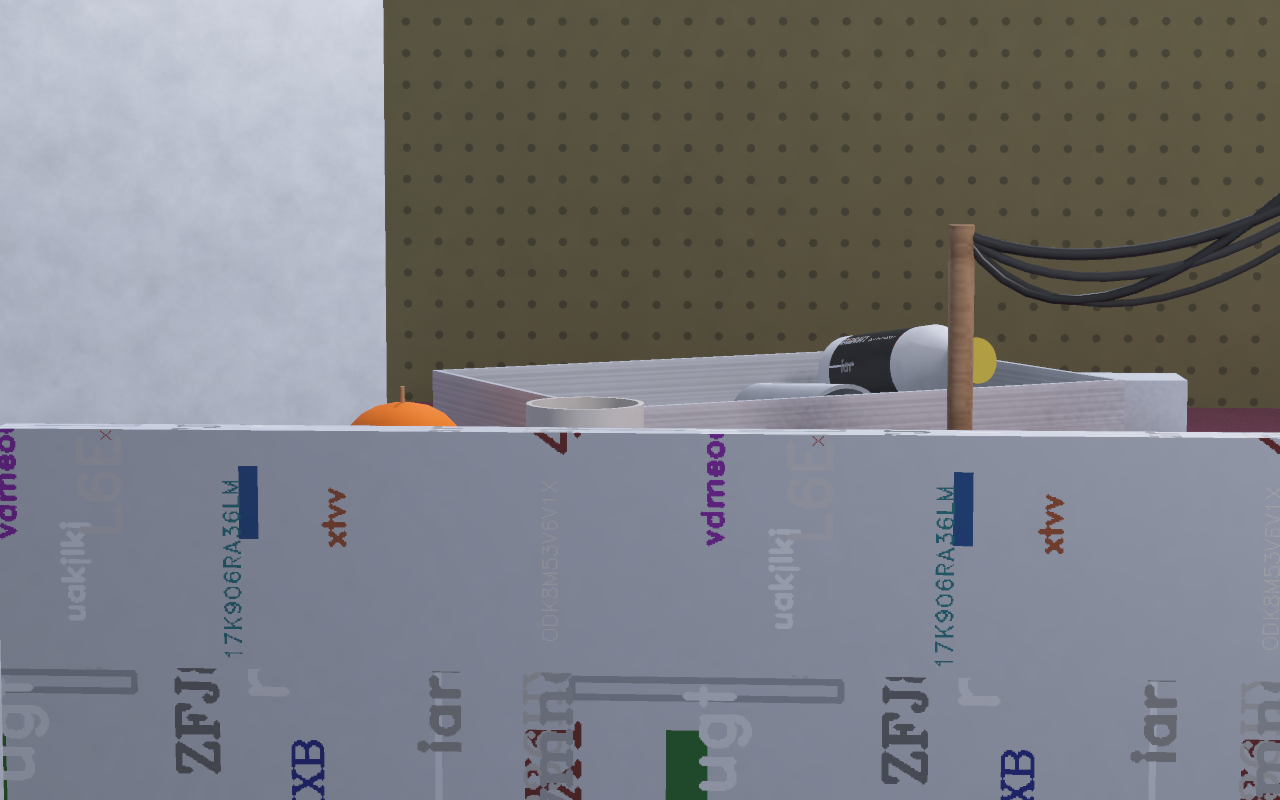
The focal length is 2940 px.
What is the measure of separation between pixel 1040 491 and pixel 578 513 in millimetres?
200

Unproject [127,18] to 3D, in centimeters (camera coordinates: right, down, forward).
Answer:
(-70.0, -52.1, 402.2)

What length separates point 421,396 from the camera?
246.9 centimetres

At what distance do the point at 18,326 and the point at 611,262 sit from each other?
178.0 cm

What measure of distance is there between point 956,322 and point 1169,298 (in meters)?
0.120

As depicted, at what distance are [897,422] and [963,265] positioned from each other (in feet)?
0.646

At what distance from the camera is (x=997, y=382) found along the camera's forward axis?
80.67 inches

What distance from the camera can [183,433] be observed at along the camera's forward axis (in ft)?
4.225

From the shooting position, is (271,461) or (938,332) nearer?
(271,461)

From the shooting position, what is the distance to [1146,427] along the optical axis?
206.1 cm

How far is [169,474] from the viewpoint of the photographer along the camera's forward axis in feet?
4.233

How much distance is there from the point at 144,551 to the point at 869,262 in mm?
1223

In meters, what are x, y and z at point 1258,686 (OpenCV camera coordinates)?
(0.267, 0.124, 1.272)

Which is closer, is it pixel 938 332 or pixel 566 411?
pixel 566 411

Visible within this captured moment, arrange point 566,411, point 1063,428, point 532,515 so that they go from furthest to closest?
point 1063,428
point 566,411
point 532,515

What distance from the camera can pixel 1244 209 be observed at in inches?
94.91

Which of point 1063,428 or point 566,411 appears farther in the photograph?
point 1063,428

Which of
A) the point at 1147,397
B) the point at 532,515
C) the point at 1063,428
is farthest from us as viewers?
the point at 1147,397

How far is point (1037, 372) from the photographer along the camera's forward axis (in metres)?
2.005

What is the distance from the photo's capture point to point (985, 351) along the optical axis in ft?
6.286

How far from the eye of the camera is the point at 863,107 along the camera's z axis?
2420 mm

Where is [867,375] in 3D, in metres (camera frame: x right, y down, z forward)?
(0.153, -0.017, 1.983)

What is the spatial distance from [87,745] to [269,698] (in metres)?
0.085
